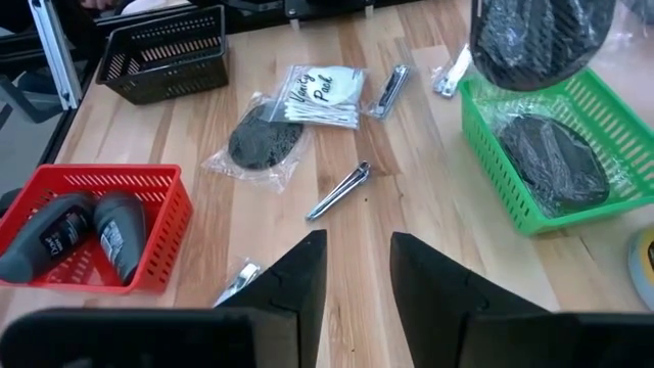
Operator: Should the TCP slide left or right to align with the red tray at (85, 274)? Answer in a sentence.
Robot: To bring the tool in line with the red tray at (85, 274), nudge it left.
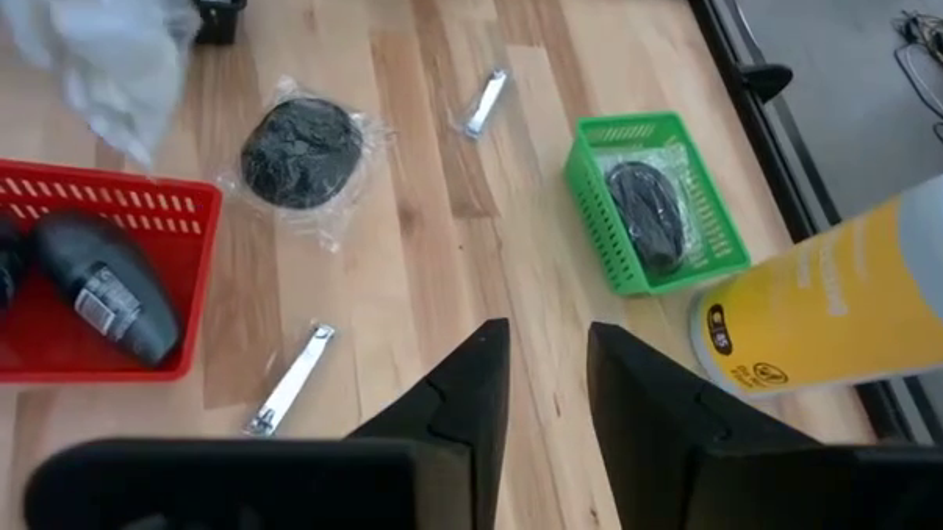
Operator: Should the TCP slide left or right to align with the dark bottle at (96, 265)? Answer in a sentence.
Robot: To bring the tool in line with the dark bottle at (96, 265), nudge it left.
